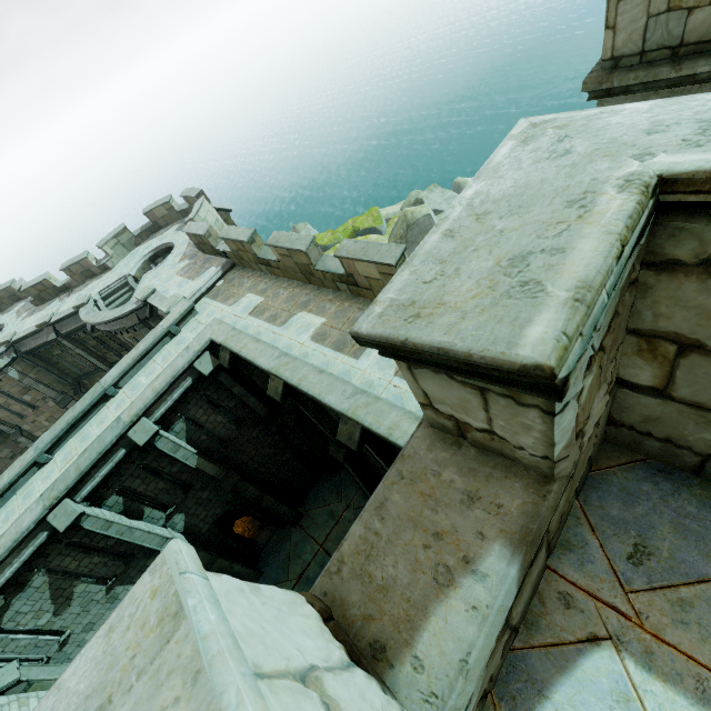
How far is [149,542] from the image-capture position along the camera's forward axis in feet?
44.8

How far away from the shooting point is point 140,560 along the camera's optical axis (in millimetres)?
14094

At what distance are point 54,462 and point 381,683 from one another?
16.8 m

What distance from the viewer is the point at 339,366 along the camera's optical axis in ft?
34.1

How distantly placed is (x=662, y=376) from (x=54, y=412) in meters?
33.9

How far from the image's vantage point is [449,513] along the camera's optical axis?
143 centimetres

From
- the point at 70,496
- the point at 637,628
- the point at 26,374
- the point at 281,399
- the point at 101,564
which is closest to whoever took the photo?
the point at 637,628

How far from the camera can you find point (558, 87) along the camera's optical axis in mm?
68812

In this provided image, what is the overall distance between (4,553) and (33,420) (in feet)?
64.7

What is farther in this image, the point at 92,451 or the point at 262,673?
the point at 92,451

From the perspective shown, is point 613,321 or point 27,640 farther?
point 27,640

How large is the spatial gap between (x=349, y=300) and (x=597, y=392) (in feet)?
36.4

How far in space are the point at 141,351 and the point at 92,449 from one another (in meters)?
4.35

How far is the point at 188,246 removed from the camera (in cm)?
2069

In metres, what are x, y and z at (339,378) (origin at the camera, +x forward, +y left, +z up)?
(9.27, 0.42, -0.59)

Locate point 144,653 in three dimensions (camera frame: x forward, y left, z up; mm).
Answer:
(778, 461, -653)

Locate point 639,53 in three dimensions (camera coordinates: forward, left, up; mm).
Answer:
(4430, -3537, 3758)

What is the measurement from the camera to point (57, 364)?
2502 centimetres

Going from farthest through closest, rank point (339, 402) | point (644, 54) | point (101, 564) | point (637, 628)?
point (101, 564)
point (339, 402)
point (644, 54)
point (637, 628)

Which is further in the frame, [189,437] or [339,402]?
[189,437]

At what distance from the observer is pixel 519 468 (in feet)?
4.61

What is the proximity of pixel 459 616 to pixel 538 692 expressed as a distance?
868 millimetres

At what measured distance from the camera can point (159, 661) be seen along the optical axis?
74 centimetres
